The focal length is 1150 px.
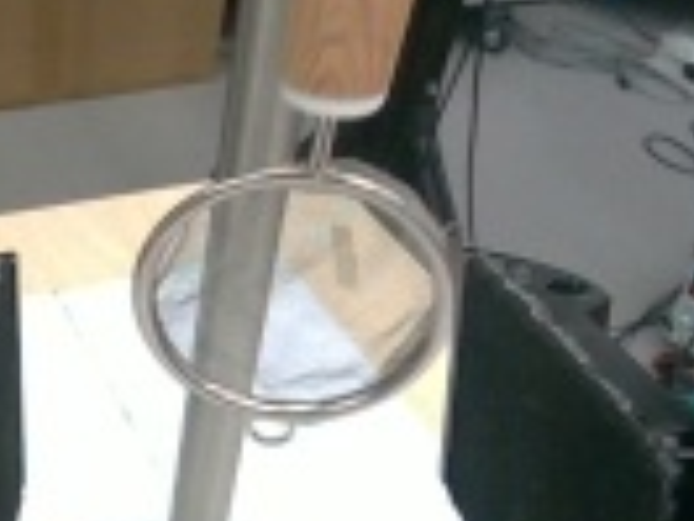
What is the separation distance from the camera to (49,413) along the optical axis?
1.688ft

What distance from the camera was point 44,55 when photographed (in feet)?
6.537

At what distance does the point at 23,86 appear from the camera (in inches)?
78.76

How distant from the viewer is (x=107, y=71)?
82.34 inches

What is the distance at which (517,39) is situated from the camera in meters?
2.619

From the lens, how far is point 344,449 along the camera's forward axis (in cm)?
53.7

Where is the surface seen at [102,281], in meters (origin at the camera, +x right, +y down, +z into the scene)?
(-0.134, 0.011, 0.613)

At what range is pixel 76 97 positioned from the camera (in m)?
2.081

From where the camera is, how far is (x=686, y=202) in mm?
2173

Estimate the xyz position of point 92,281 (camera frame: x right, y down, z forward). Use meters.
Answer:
(-0.140, 0.011, 0.613)

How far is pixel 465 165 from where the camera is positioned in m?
2.127

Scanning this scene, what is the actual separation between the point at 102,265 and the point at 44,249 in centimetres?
3.6

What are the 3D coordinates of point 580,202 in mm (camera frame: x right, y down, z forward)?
(390, -99, 2110)
